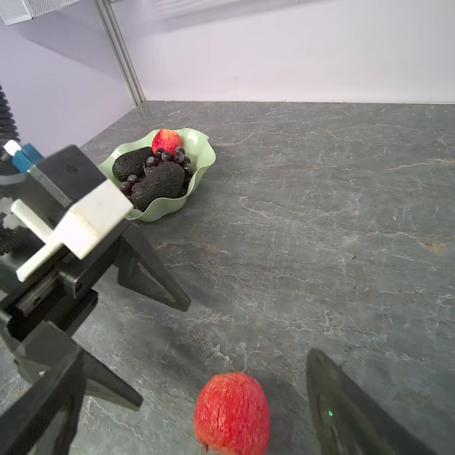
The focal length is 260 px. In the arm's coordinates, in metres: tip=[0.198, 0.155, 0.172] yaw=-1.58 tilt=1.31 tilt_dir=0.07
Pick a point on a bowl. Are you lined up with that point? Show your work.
Bowl: pixel (201, 173)
Where the gripper would land if it went straight down: (237, 430)
Error right in the image ≈ -0.016 m
Error up in the image ≈ 0.292 m
Image right, in the arm's axes = (cos(yaw), sin(yaw)) = (cos(-1.58), sin(-1.58)) = (-0.009, -1.000)
Image up, in the arm's axes = (-sin(yaw), cos(yaw)) = (1.000, -0.009)
Move = error right × image right + error up × image up = -0.016 × (-0.009, -1.000) + 0.292 × (1.000, -0.009) = (0.292, 0.013) m
New position = tip + move = (0.198, 0.155) + (0.292, 0.013) = (0.490, 0.168) m
Length of the move = √(0.292² + 0.013²) = 0.292 m
Lined up (within 0.02 m)? 0.292 ≥ 0.02, so no
